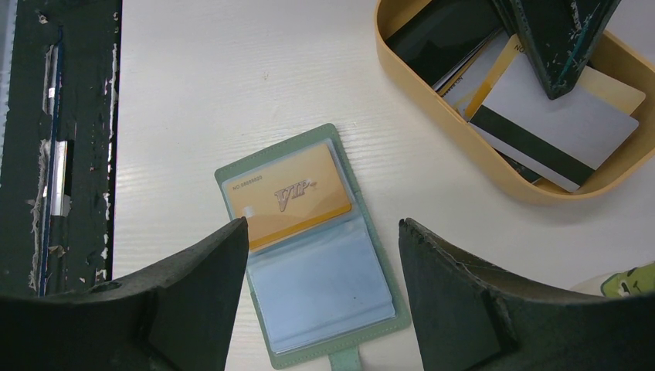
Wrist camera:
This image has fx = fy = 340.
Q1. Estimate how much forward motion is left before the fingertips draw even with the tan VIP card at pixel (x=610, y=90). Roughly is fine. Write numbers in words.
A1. Nine centimetres

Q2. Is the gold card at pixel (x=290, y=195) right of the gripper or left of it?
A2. Left

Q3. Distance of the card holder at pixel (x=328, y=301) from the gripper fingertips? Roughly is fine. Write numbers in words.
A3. Eleven centimetres

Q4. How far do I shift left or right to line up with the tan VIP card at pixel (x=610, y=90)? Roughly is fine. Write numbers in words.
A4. Right eighteen centimetres

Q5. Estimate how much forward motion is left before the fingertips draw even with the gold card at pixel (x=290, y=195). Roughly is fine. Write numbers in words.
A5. Seven centimetres

